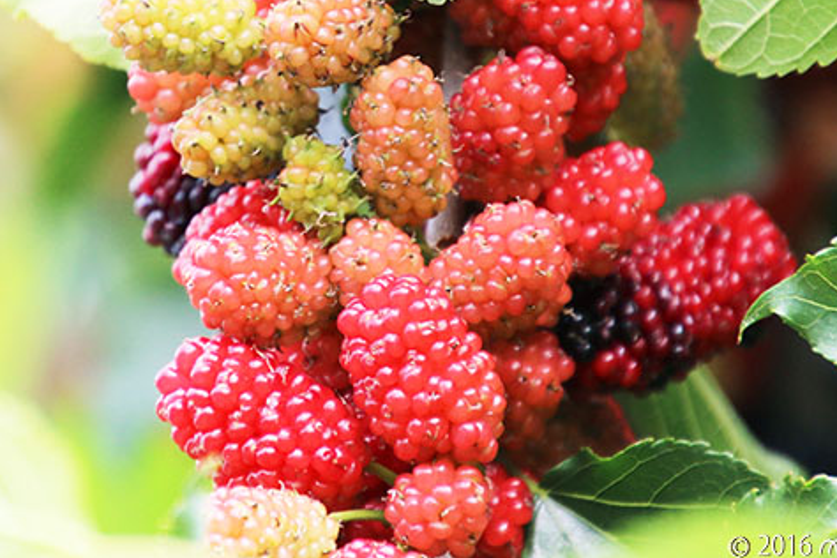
Work out how far the large green leaf @ (x=673, y=486) is from the camera's viewpoint.
22.9 cm
What is the depth value of the cluster of berries on branch @ (x=421, y=173)?
23.1 cm
Checking: how far is the point at (x=299, y=249) from my camera right now?
23.0 cm
Say whether the yellow-green mulberry @ (x=182, y=25) is located less than 10 cm from the camera that shot this.
nope
